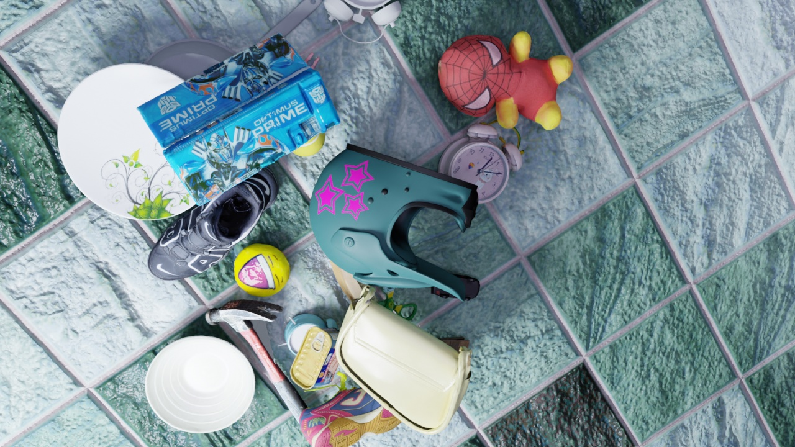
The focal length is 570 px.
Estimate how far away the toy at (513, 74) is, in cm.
91.1
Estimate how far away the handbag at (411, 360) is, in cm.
90.9
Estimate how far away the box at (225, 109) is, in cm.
80.9
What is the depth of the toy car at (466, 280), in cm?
101.2
